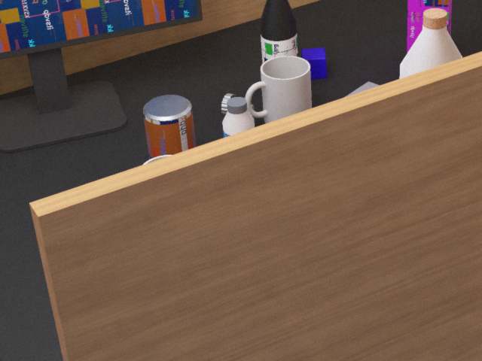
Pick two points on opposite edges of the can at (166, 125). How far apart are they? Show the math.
Physical span ≈ 7.1 cm
Edge pixels: (146, 128), (193, 122)
Span in pixels = sqrt((193 - 146)^2 + (128 - 122)^2) = 47 px
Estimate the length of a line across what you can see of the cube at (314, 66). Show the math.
Physical span ≈ 5.3 cm
Edge pixels: (313, 48), (315, 78)
Span in pixels = sqrt((315 - 313)^2 + (78 - 48)^2) = 30 px
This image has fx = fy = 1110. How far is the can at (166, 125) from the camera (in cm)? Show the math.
Depth = focal length * physical span / span in pixels = 1110 * 7.1 / 47 = 167.7 cm
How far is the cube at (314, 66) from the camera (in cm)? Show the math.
Depth = focal length * physical span / span in pixels = 1110 * 5.3 / 30 = 196.1 cm
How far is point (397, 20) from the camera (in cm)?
210.0
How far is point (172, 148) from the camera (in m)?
1.67
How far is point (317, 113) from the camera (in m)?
0.87
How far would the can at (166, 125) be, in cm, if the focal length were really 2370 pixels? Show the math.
Depth = focal length * physical span / span in pixels = 2370 * 7.1 / 47 = 358.0 cm
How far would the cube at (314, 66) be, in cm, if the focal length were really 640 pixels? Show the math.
Depth = focal length * physical span / span in pixels = 640 * 5.3 / 30 = 113.1 cm
